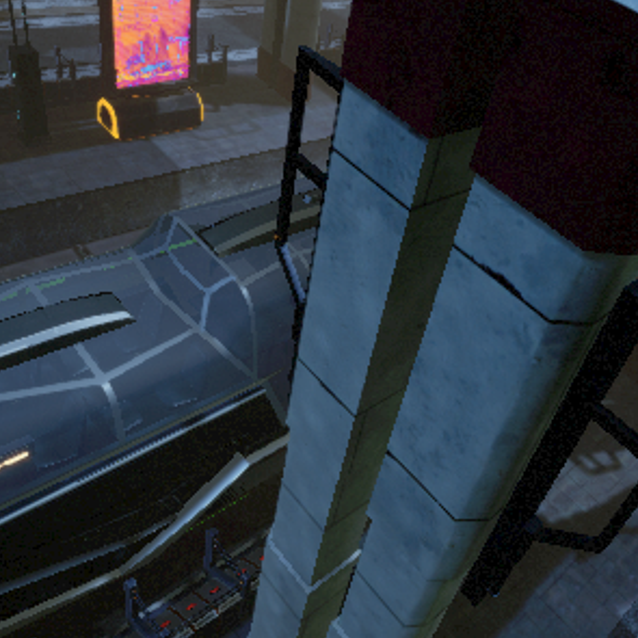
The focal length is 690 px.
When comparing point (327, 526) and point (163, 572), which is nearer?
point (327, 526)

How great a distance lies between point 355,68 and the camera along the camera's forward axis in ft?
13.4

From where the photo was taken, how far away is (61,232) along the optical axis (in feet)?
59.1

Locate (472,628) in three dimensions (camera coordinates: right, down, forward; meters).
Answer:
(2.56, 4.98, 11.17)

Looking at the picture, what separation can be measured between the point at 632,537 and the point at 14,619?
33.3ft

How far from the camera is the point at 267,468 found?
11735 millimetres

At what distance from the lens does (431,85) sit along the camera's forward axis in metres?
3.65

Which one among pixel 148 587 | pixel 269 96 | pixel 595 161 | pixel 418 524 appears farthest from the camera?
pixel 269 96

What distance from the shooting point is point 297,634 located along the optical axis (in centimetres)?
826

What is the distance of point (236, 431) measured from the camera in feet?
33.7

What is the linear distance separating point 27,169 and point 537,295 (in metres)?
17.3

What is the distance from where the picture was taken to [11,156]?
1881 cm

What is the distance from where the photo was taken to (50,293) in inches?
664

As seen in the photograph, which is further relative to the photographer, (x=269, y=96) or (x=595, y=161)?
(x=269, y=96)

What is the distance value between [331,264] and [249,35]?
2398cm

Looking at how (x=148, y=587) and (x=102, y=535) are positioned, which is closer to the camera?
(x=102, y=535)

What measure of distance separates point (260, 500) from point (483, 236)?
10.7 m

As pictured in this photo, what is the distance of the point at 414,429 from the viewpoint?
4984 mm

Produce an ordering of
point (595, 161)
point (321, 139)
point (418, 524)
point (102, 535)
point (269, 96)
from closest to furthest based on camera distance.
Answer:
point (595, 161)
point (418, 524)
point (102, 535)
point (321, 139)
point (269, 96)

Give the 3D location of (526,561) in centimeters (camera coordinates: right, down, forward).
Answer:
(376, 431, 1208)

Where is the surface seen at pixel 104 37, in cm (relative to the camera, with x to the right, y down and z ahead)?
(-512, -709, 1842)

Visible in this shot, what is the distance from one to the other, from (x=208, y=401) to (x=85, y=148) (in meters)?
12.2

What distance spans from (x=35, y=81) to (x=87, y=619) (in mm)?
12541
